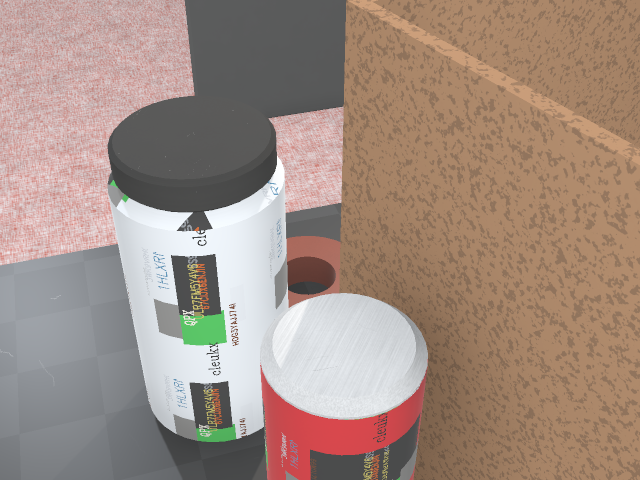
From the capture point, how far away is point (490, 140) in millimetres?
218

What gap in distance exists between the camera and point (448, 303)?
0.26 meters

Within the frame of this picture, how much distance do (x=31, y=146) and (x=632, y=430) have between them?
7.148 feet

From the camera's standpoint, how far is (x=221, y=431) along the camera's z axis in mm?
378

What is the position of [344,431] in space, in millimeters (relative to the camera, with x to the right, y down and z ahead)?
(7, 57, 243)

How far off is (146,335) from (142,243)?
0.183 feet

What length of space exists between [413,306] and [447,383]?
0.03 meters

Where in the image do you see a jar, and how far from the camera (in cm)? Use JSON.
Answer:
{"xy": [201, 256], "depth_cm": 31.2}

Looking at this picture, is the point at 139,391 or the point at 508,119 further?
the point at 139,391

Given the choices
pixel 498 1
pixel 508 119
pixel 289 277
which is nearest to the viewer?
pixel 508 119

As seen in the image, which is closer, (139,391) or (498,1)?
(498,1)

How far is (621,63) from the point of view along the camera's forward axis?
34.6cm

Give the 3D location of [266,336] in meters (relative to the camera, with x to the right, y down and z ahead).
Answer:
(-0.017, 0.031, 0.262)

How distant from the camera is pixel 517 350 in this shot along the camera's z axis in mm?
241

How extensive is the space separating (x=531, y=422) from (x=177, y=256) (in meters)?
0.14

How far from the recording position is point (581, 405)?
0.742ft

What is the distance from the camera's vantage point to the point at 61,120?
230.0cm

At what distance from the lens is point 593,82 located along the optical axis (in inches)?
13.44
